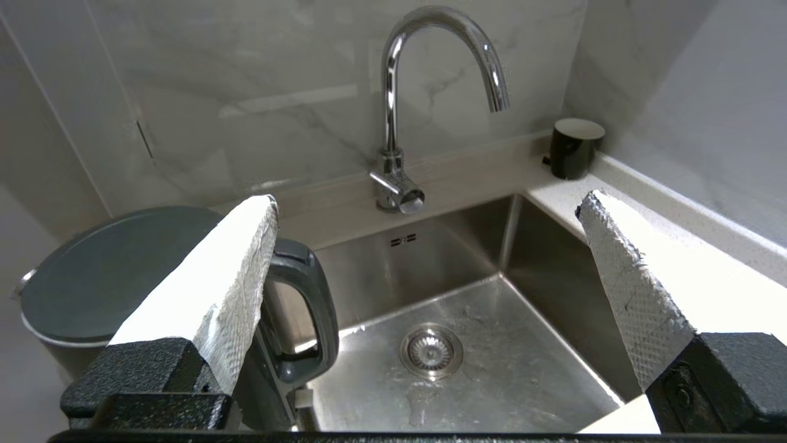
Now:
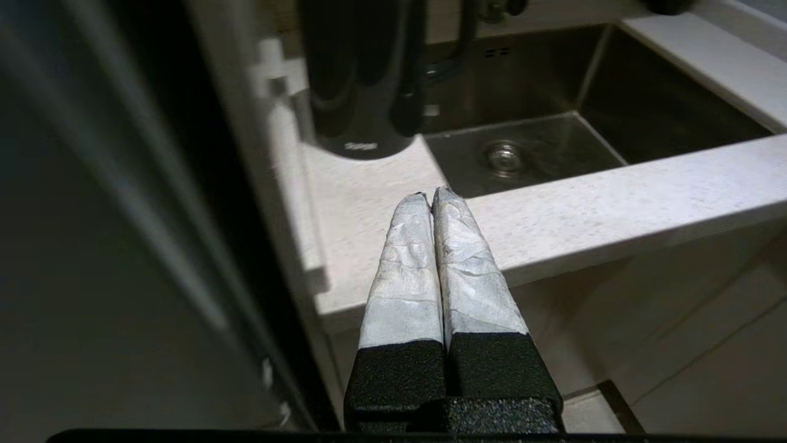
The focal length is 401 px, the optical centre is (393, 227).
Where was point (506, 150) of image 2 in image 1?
[431, 336]
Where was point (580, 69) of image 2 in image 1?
[496, 237]
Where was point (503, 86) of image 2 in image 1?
[417, 267]
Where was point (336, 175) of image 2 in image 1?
out of view
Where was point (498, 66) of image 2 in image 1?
[407, 251]
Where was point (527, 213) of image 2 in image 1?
out of view
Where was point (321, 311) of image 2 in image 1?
out of view
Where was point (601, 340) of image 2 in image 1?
out of view
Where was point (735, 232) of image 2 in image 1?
out of view
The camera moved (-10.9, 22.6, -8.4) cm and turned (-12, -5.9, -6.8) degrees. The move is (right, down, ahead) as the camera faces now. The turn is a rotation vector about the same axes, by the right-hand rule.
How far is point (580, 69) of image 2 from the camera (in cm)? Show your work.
In image 1: (496, 237)
Lens distortion: small
Without the rotation = (496, 237) rotated by (12, 5.9, 6.8) degrees = (546, 167)
Disparity in y = 167 - 69 = 98 px
Pixels from centre = 167 - 227 = -60 px
Depth = (focal length * move down - pixels from centre * move ahead) / disparity = (401 * 22.6 - (-60) * (-8.4)) / 98 = (9062.6 - 504) / 98 = 8558.6 / 98 = 87.3 cm
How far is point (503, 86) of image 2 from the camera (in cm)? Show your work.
In image 1: (417, 267)
Lens distortion: small
Without the rotation = (417, 267) rotated by (12, 5.9, 6.8) degrees = (459, 188)
Disparity in y = 188 - 86 = 102 px
Pixels from centre = 188 - 227 = -39 px
Depth = (focal length * move down - pixels from centre * move ahead) / disparity = (401 * 22.6 - (-39) * (-8.4)) / 102 = (9062.6 - 327.6) / 102 = 8735 / 102 = 85.6 cm
